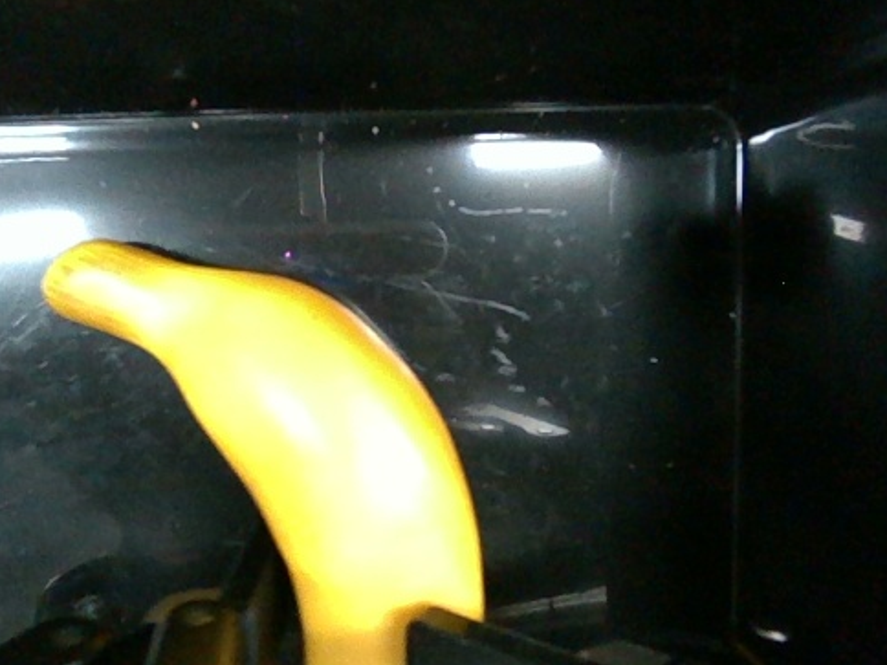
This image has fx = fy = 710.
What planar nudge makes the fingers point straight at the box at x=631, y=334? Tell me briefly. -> Just 6.4cm right and 6.0cm up.
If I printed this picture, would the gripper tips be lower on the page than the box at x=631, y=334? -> Yes.
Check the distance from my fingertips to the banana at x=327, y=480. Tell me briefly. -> roughly 6.1cm
